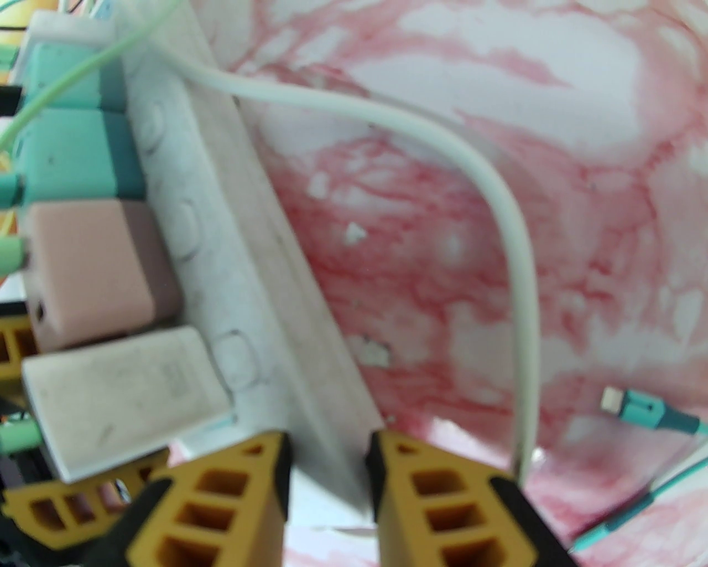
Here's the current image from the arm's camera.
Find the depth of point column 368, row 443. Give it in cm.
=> Approx. 10.0 centimetres
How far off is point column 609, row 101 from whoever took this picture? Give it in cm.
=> Approx. 6.6 centimetres
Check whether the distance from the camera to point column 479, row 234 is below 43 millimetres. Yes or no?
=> No
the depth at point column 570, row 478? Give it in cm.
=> Approx. 8.0 centimetres
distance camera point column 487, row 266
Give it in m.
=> Approx. 0.091 metres
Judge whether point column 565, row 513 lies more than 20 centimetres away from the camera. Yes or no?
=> No
